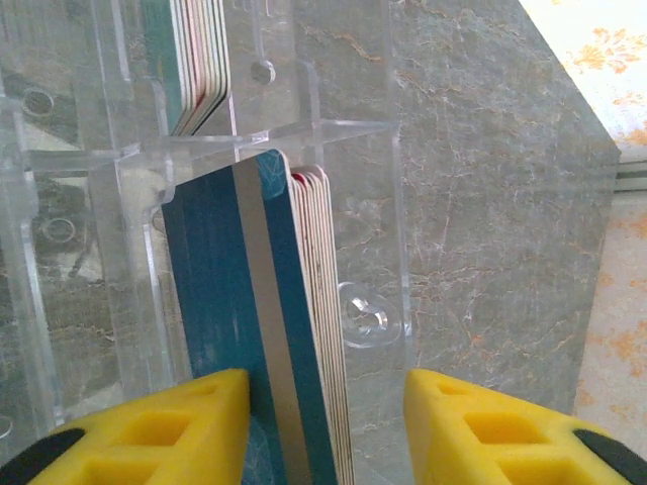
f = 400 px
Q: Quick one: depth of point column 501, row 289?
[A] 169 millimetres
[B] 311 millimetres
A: [B]
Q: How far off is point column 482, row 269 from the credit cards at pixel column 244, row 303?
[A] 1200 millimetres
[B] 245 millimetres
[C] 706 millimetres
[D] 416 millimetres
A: [B]
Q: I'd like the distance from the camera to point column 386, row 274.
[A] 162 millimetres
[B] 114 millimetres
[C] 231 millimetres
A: [C]
